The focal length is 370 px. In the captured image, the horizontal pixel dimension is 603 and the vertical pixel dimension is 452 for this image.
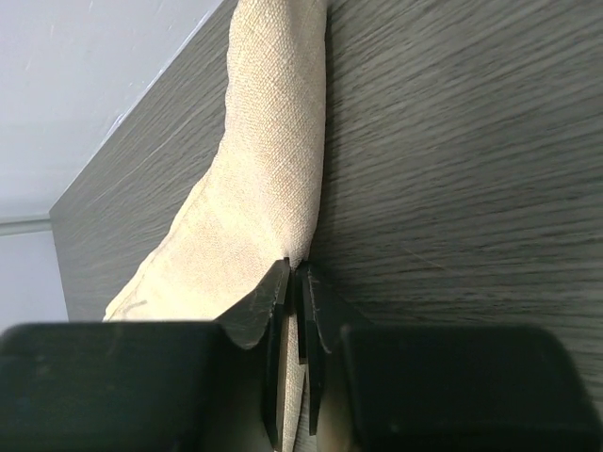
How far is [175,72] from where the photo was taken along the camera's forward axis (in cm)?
21.0

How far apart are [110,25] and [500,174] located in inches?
6.95

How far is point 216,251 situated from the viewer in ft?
0.645

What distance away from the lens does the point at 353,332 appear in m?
0.038

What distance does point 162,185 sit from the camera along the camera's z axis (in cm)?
24.6

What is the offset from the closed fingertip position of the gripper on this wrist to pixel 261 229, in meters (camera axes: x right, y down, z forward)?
(-0.015, -0.016, 0.012)

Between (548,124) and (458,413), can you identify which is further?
(548,124)

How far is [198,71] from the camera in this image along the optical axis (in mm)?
191

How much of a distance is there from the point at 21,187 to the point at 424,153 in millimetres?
502

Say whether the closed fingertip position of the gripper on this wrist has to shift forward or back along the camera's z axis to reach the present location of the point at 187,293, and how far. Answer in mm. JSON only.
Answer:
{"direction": "forward", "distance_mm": 83}

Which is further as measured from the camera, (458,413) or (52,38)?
(52,38)

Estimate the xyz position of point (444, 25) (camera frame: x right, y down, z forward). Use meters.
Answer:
(0.037, -0.052, 0.096)

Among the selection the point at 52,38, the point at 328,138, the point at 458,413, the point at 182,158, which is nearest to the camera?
the point at 458,413

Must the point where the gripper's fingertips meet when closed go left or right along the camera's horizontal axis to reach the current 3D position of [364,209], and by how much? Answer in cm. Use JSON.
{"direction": "right", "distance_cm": 2.3}

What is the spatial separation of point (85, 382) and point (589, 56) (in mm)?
101

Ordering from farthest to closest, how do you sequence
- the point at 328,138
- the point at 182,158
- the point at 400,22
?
1. the point at 182,158
2. the point at 328,138
3. the point at 400,22

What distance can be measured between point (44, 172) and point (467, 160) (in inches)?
17.26

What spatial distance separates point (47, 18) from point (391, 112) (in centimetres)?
15.2

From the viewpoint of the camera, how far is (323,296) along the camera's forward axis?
4.02 inches

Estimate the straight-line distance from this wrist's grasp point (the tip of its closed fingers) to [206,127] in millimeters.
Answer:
95

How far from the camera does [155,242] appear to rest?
0.270 m

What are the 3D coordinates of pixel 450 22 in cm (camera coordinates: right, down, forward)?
(3.8, -5.3, 9.5)

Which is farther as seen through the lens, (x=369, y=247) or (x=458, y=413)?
(x=369, y=247)

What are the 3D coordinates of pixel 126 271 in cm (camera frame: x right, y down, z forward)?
(-16.2, 4.2, 33.7)

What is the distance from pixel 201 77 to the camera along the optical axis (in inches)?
7.48

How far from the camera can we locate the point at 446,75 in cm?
9.7

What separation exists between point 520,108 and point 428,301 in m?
0.058
